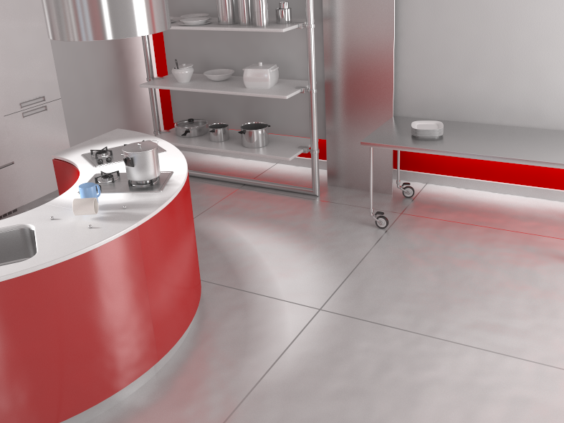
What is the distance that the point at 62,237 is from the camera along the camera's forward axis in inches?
112

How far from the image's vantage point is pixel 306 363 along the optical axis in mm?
3362

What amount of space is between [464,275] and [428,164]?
1.63 metres

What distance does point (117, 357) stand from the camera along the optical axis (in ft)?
9.95

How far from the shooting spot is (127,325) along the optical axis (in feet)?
9.96

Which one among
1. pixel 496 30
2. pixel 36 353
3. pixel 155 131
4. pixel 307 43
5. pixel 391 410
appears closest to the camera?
pixel 36 353

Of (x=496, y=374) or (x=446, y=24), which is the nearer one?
(x=496, y=374)

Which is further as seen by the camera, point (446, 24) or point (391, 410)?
point (446, 24)

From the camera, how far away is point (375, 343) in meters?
3.49

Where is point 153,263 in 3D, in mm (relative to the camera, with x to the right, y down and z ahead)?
(-628, 254, 3124)

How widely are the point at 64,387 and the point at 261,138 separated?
9.76ft

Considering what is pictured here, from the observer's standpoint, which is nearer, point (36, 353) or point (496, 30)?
point (36, 353)

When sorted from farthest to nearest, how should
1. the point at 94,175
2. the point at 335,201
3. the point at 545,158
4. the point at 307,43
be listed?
1. the point at 335,201
2. the point at 307,43
3. the point at 545,158
4. the point at 94,175

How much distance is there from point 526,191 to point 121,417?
3.64 meters

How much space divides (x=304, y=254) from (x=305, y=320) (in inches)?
31.8

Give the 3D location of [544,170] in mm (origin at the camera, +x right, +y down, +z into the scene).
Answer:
(2087, -329, 5045)

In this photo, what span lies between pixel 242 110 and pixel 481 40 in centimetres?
223

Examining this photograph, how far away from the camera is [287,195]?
5475 millimetres

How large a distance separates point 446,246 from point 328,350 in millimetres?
1456

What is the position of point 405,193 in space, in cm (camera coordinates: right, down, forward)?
(102, -15, 527)

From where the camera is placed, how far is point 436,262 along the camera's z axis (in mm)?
4270

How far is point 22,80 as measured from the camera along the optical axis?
512 centimetres

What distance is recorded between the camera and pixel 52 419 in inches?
114
